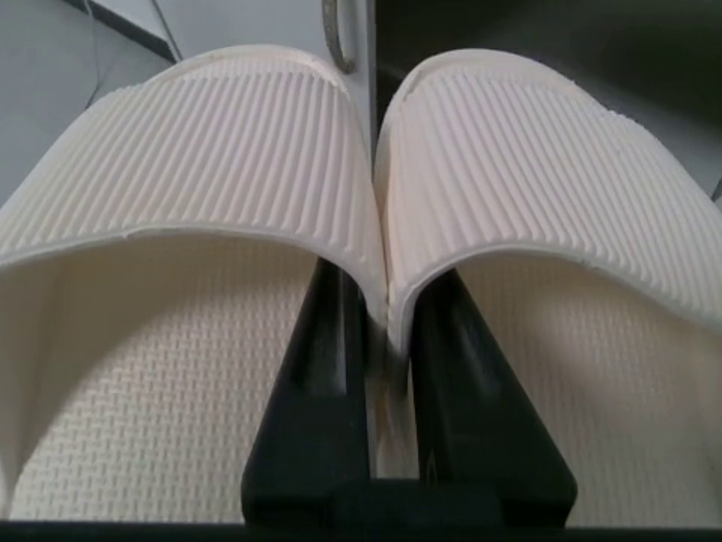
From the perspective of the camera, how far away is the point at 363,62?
0.498 meters

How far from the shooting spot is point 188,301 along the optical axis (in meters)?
0.194

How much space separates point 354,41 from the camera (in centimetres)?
47.8

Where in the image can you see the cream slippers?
(229, 166)

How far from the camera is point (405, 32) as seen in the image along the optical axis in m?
0.553
